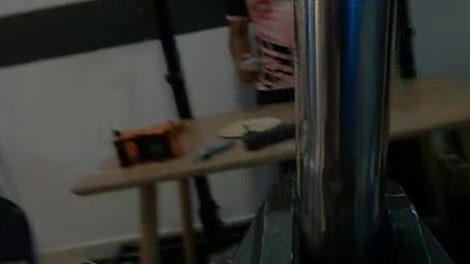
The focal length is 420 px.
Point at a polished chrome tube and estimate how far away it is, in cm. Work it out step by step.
Pixel: (331, 185)
Opposite edges: (298, 133), (386, 133)
Span in the image = 386 - 298 = 88 px
True span ≈ 1.5 cm
Distance from the camera = focal length · true span / span in the image = 420 · 1.5 / 88 = 7.2 cm
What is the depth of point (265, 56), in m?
1.43
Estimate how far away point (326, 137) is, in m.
0.07
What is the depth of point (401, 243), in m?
0.07
